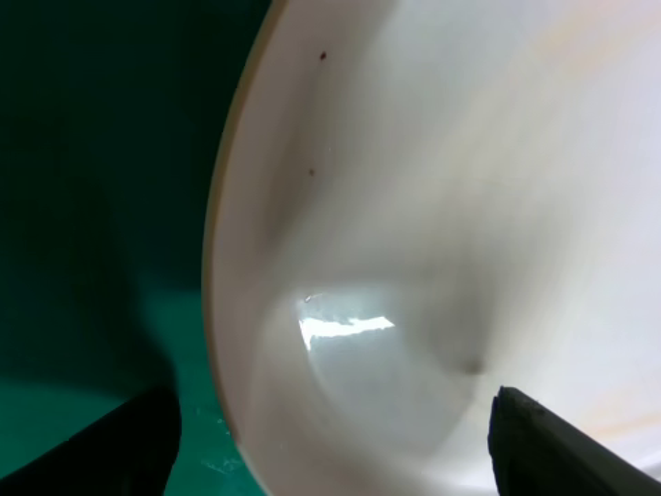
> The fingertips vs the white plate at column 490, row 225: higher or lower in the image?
lower
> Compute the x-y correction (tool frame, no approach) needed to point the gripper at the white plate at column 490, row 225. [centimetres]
right: 3.3 centimetres, then up: 3.6 centimetres
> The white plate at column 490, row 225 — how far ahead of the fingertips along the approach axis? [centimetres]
about 1.6 centimetres
